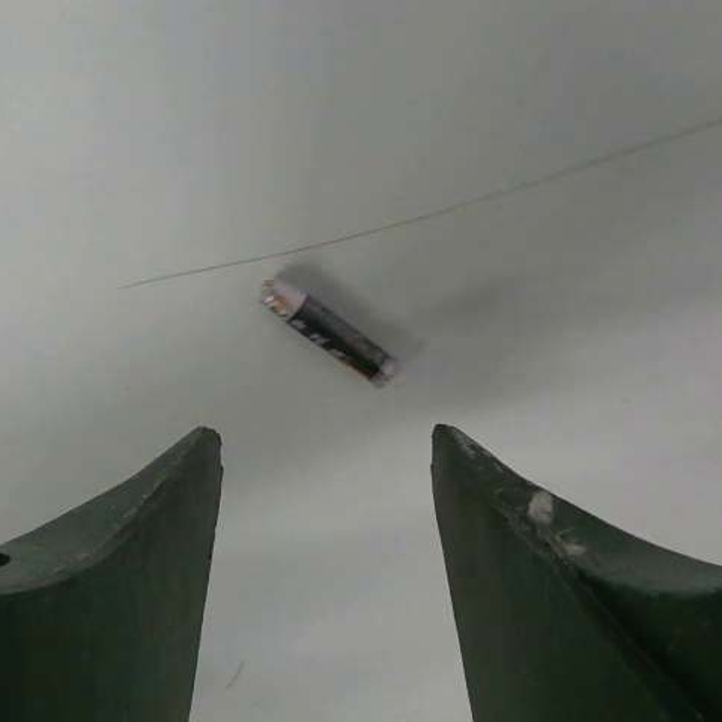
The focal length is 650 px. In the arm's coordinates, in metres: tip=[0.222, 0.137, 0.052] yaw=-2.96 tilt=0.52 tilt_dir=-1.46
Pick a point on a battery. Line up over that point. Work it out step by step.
Battery: pixel (319, 324)
Where the gripper would land: (319, 372)
Error right in the picture ≈ -0.001 m
Error up in the picture ≈ 0.017 m
Picture right, in the arm's axes = (cos(yaw), sin(yaw)) = (cos(-2.96), sin(-2.96)) = (-0.984, -0.181)
Picture up, in the arm's axes = (-sin(yaw), cos(yaw)) = (0.181, -0.984)
Move = error right · picture right + error up · picture up = -0.001 · (-0.984, -0.181) + 0.017 · (0.181, -0.984) = (0.004, -0.017) m
New position = tip + move = (0.222, 0.137) + (0.004, -0.017) = (0.226, 0.120) m
Distance to move = √(0.004² + (-0.017)²) = 0.017 m
Lined up before moving (within 0.02 m)? 0.017 < 0.02, so yes
